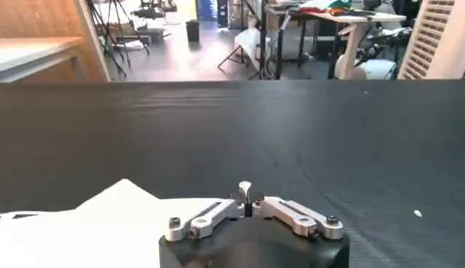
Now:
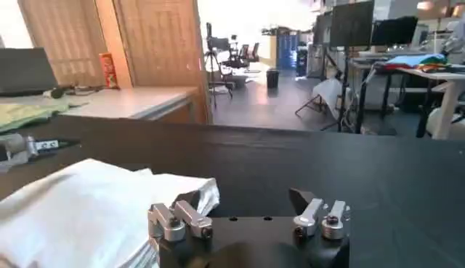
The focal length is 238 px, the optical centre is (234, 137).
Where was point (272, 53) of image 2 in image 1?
[190, 1]
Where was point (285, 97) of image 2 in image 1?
[207, 51]
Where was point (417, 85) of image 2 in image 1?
[327, 34]
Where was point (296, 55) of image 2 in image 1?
[217, 4]
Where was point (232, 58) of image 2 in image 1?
[144, 7]
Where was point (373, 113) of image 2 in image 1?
[290, 63]
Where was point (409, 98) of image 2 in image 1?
[321, 46]
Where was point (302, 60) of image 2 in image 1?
[223, 10]
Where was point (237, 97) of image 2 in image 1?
[156, 53]
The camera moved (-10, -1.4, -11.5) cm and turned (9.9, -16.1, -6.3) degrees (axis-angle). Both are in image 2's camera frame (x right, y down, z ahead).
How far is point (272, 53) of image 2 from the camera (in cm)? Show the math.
In image 1: (190, 1)
Lens distortion: small
With the camera's turn undone = (190, 1) rotated by (-9.9, 16.1, 6.3) degrees = (270, 52)
Parallax in x = 270 - 272 = -2 px, too small to triangulate
Depth ≈ 658.2 cm
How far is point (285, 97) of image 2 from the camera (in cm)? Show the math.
In image 1: (207, 51)
Lens distortion: small
With the camera's turn undone = (207, 51) rotated by (-9.9, 16.1, 6.3) degrees = (281, 96)
Parallax in x = 281 - 285 = -4 px, too small to triangulate
Depth ≈ 439.9 cm
